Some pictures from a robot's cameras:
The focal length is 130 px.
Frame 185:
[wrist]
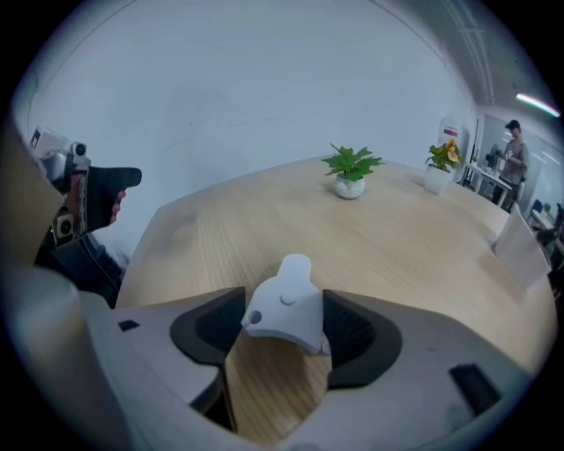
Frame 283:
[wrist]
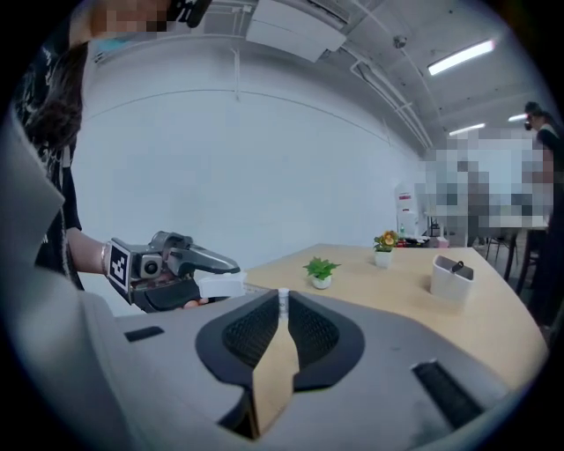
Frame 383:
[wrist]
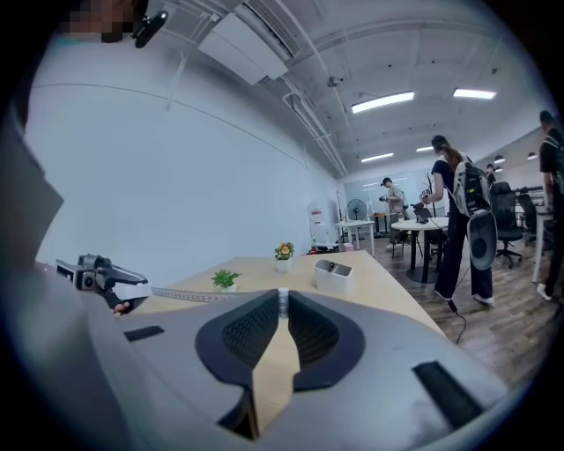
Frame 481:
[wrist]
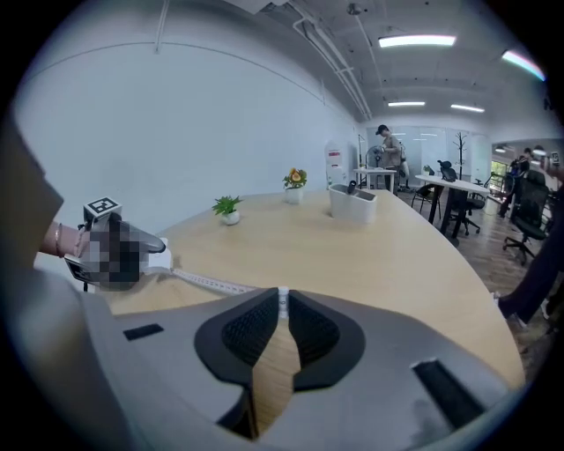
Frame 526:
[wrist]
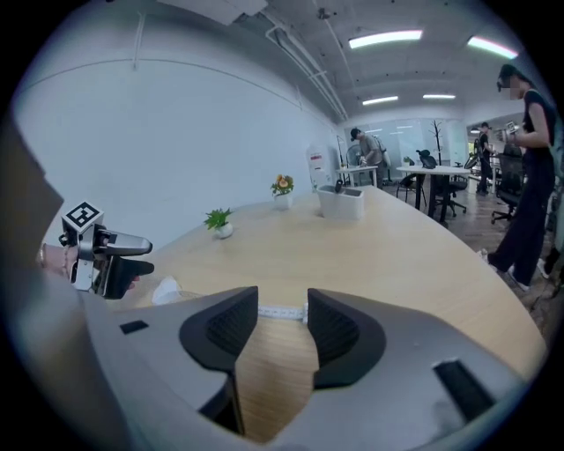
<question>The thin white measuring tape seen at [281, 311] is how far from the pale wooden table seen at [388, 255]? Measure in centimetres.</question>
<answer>about 18.5 cm</answer>
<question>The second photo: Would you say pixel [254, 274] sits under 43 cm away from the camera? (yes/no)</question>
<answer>no</answer>
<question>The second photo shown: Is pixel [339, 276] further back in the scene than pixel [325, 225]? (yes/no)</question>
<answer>no</answer>
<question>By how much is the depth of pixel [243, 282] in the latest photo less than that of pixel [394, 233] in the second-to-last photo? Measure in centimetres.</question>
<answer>3.2 cm</answer>
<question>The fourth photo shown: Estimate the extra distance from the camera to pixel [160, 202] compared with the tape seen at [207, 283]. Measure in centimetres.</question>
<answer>about 47.4 cm</answer>
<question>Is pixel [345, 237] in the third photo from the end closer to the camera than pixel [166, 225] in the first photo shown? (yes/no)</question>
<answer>no</answer>
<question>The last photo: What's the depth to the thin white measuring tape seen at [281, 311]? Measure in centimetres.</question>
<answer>about 14.6 cm</answer>
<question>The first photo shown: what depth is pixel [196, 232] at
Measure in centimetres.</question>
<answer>about 22.8 cm</answer>
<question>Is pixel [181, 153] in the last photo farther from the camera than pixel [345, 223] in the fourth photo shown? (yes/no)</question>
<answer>yes</answer>
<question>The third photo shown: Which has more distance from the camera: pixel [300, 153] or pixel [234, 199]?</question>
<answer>pixel [300, 153]</answer>
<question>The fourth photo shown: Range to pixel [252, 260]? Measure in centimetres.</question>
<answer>about 24.6 cm</answer>
